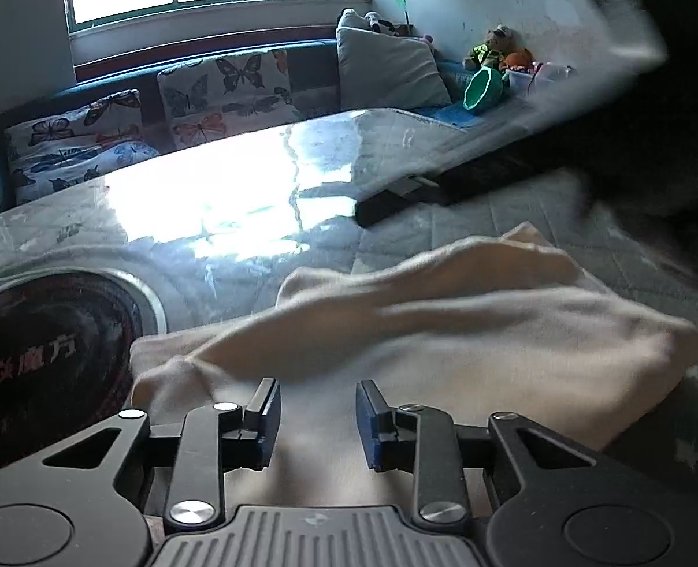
Operator: In this photo, does the point at (317,108) lie less than 4000 millimetres from the point the shot was taken from?
Robot: yes
Operator: In this photo, does the point at (502,308) lie less than 310 millimetres from the point the shot was taken from?
Robot: yes
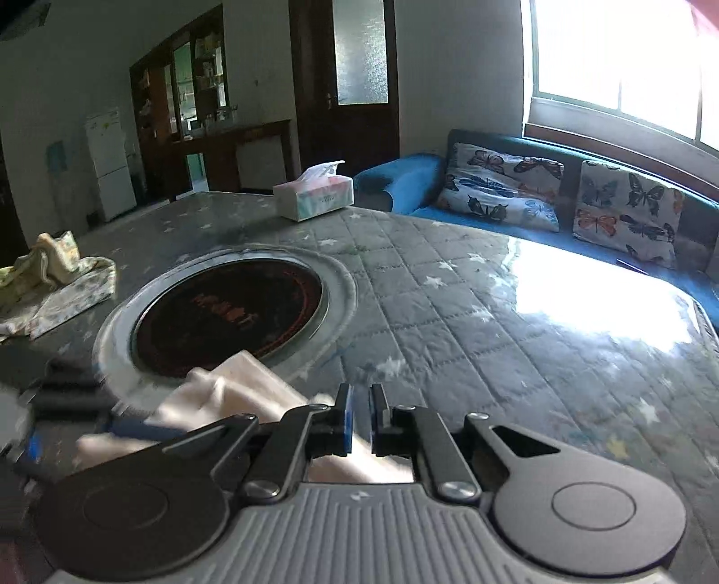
Operator: In this photo, does the point at (345,54) lie less than 4000 millimetres from the point the shot was taken from?
Robot: yes
Operator: In this photo, does the large table at (516,323) lie less than 500 millimetres from the point the shot was taken from?
Robot: yes
